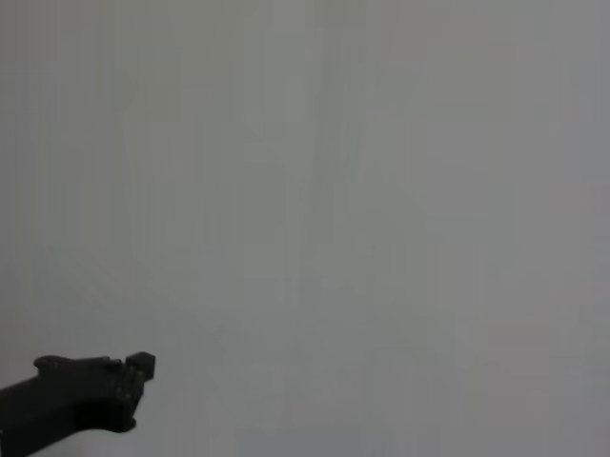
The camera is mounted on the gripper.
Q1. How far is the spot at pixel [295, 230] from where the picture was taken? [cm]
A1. 60.3 cm

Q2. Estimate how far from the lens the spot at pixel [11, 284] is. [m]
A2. 0.755 m

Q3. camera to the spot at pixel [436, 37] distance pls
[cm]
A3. 54.6 cm

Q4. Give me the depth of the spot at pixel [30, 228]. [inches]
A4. 29.2 in

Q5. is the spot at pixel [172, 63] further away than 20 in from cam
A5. Yes

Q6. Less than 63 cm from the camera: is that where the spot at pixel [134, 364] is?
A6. Yes

